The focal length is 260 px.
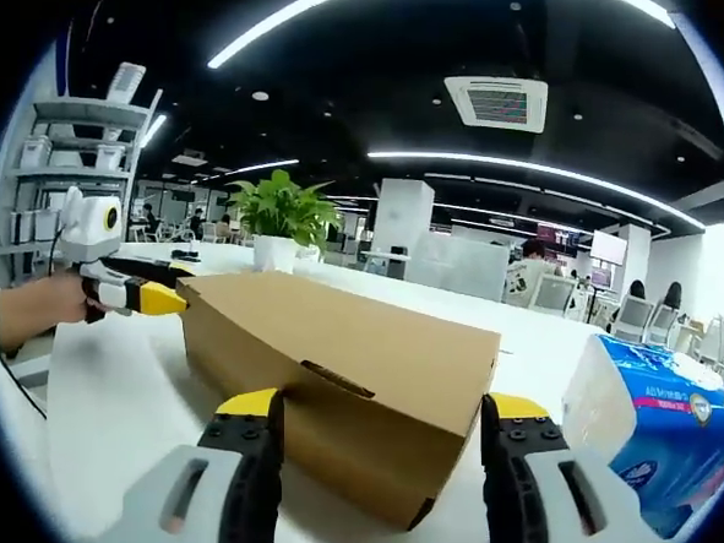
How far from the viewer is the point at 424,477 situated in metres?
0.08

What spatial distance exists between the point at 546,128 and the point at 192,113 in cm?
491.3

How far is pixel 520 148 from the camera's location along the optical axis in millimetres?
2824

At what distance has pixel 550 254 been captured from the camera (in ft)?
8.88

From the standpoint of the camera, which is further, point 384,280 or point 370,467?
point 384,280

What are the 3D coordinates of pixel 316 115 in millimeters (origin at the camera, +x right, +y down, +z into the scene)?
(-663, -2209, 3146)

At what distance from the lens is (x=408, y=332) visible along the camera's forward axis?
0.536 ft

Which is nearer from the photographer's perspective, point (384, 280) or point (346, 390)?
point (346, 390)

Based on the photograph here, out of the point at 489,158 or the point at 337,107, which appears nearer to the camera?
the point at 337,107

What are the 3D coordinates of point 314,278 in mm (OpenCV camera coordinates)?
(-159, 24, 854)

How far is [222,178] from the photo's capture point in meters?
4.99

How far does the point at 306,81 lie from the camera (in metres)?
2.33

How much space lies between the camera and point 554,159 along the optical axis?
2.69 meters

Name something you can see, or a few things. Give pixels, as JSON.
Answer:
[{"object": "blue tissue pack", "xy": [648, 410]}]

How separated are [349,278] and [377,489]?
881mm

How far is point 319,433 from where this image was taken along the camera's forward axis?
11.1 cm

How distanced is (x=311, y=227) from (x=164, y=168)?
6.05 metres

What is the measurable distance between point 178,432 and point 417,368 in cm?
18.4
